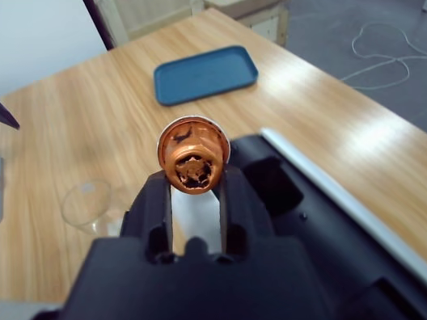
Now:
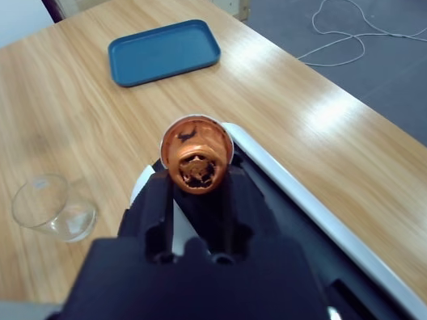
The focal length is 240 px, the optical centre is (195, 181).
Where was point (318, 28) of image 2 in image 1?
[358, 52]
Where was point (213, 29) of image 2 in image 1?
[251, 53]
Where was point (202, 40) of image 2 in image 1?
[241, 64]
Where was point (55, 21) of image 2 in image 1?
[108, 49]
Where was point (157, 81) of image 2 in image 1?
[196, 100]
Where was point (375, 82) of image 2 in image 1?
[422, 106]
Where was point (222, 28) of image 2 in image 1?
[261, 52]
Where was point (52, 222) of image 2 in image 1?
[94, 224]
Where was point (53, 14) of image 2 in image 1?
[107, 43]
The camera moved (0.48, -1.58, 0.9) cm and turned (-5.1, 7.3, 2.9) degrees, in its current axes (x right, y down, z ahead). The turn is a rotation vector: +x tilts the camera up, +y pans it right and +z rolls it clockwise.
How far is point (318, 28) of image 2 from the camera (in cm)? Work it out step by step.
In image 1: (358, 52)
Lens distortion: small
With the camera's turn undone = (358, 52) rotated by (5.1, -7.3, -2.9) degrees = (317, 27)
Parallax in x = 317 - 318 = -1 px, too small to triangulate
Depth ≈ 178.2 cm
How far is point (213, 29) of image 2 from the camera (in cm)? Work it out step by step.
In image 1: (251, 53)
Lens distortion: small
With the camera's turn undone = (251, 53) rotated by (5.1, -7.3, -2.9) degrees = (214, 25)
Parallax in y = 25 - 29 = -4 px, too small to triangulate
Depth ≈ 58.8 cm
